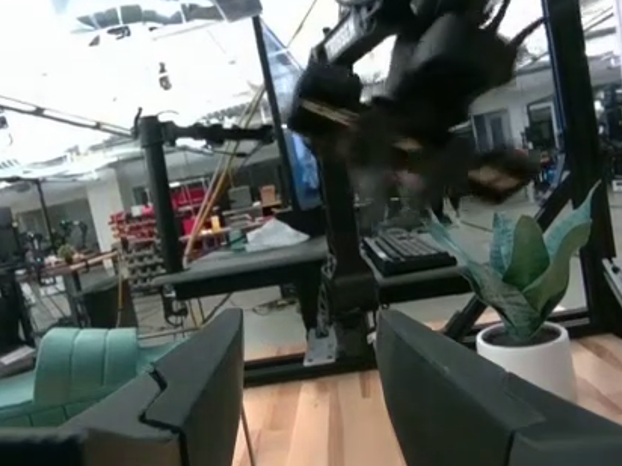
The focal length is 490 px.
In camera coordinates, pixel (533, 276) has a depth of 52.7 cm.
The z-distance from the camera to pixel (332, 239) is 71.7 cm.
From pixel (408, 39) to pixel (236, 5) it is 364.0 cm.
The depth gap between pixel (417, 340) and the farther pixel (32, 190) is 432.7 cm.
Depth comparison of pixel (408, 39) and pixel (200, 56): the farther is pixel (200, 56).
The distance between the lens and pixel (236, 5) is 358.3 cm.
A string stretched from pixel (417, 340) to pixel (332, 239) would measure 62.7 cm.
